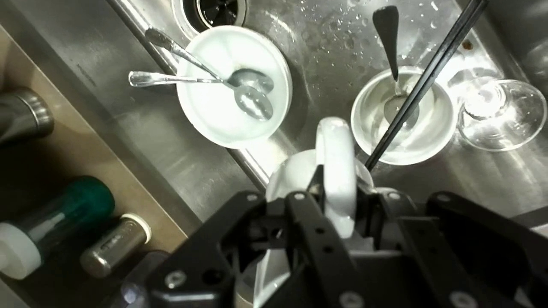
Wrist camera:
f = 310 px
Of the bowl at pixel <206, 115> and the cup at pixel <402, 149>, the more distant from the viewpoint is the bowl.
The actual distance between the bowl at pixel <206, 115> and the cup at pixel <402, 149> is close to 27.5 cm.
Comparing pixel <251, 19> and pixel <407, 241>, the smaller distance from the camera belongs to pixel <407, 241>.
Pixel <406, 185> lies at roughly 44.5 cm from the camera.
